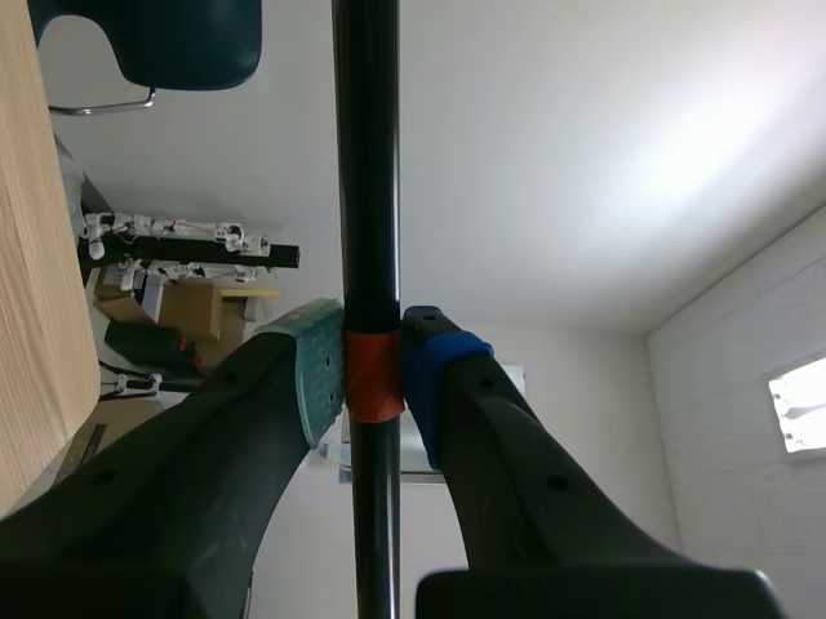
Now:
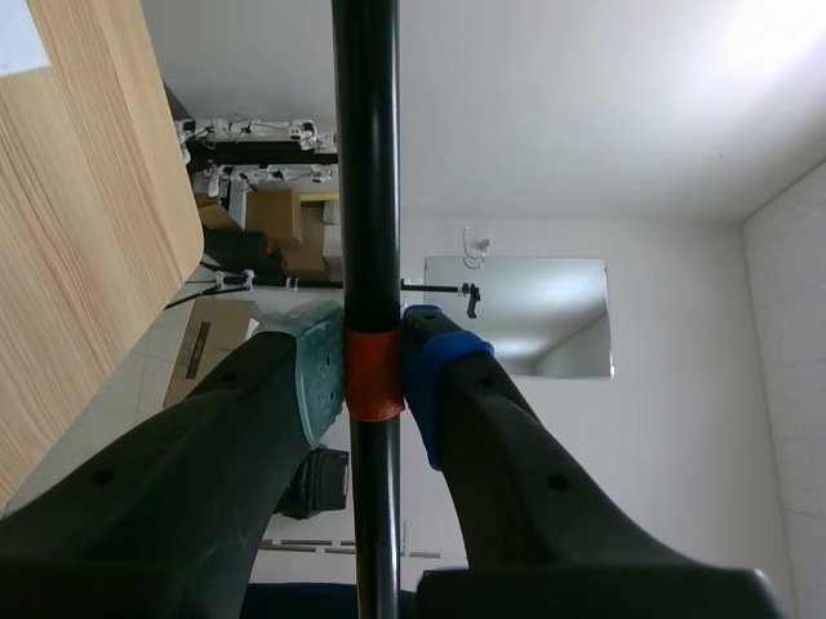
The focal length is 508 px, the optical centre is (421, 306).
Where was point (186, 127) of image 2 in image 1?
[104, 220]
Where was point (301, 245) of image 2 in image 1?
[218, 341]
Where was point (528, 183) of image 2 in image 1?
[452, 292]
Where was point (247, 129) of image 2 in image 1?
[170, 228]
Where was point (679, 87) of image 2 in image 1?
[588, 219]
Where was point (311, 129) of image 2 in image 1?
[238, 232]
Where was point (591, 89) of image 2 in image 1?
[511, 215]
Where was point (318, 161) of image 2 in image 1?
[242, 263]
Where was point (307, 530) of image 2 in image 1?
out of view
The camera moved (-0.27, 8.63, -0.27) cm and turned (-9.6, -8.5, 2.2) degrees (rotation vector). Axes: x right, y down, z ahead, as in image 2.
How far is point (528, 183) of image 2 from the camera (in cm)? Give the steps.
Same point in image 1: (452, 292)
Lens distortion: small
With the camera's turn undone = (452, 292) rotated by (9.6, 8.5, -2.2) degrees = (528, 202)
Shift in y = 202 − 183 = 19 px
Pixels from centre = 202 − 306 = -104 px
Depth = (focal length × move down − pixels from centre × move ahead) ÷ shift = (508 × 8.63 − (-104) × (-0.27)) ÷ 19 = (4384.04 − 28.08) ÷ 19 = 4355.96 ÷ 19 = 229.3 cm
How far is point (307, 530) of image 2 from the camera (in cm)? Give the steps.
Same point in image 1: out of view, so can't triangulate
Depth by eye ≈ 225.0 cm
